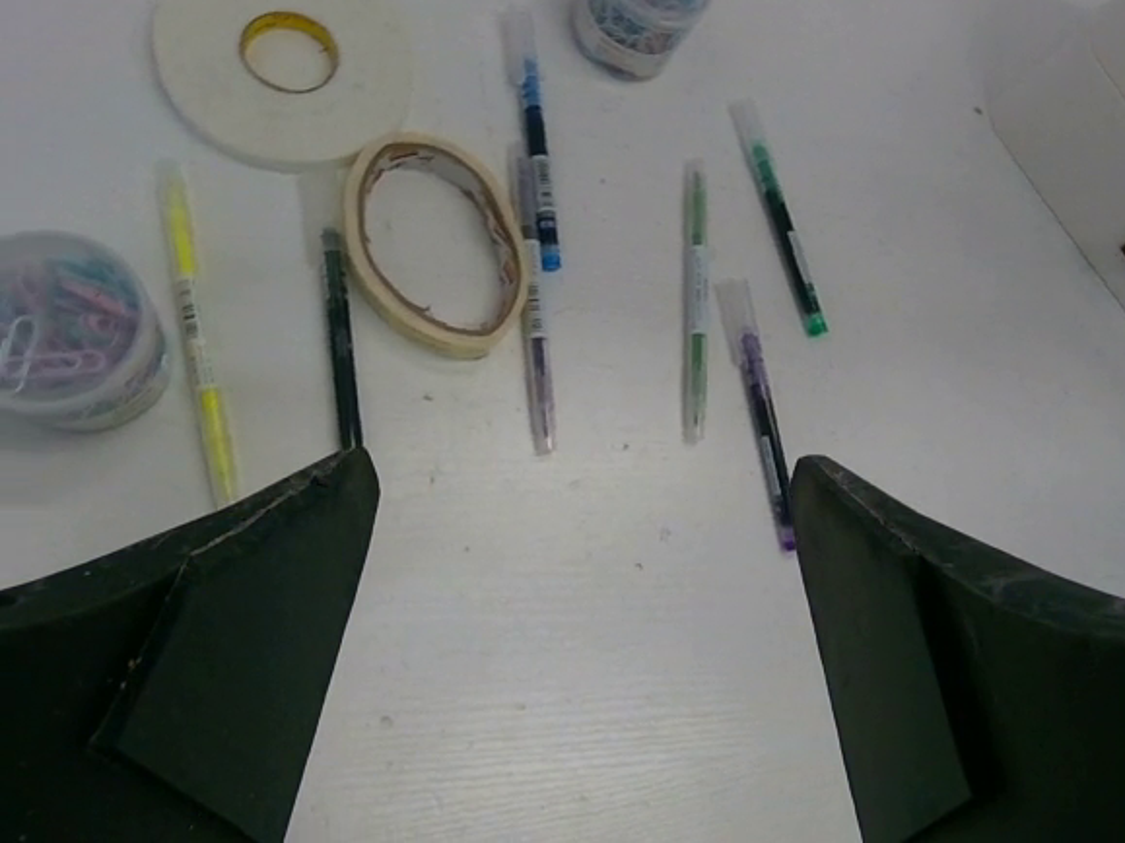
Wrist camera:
The camera is separated from the masking tape at [399, 152] by 34.6 cm.
The z-distance from the camera to the purple pen at [731, 294] is 40.3 cm.
In this image, the depth of the green pen at [696, 193] is roughly 40.9 cm.
The masking tape at [399, 152] is roughly 9.7 cm across.
In camera coordinates, the blue pen at [515, 26] has a depth of 39.7 cm.
